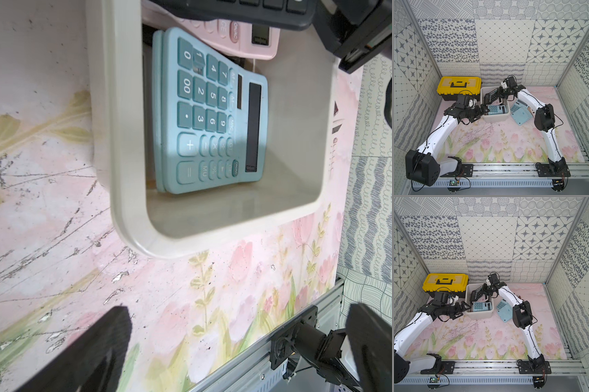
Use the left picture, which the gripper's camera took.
Given point 111,68 and the blue calculator @ 209,111, return the one farther from the camera.
(A) the blue calculator @ 209,111 (B) point 111,68
A

Guess how far point 192,33 is from the lens.
(A) 39 cm (B) 20 cm
B

the depth at point 255,61?
(A) 6 cm (B) 13 cm (C) 27 cm (D) 57 cm
C

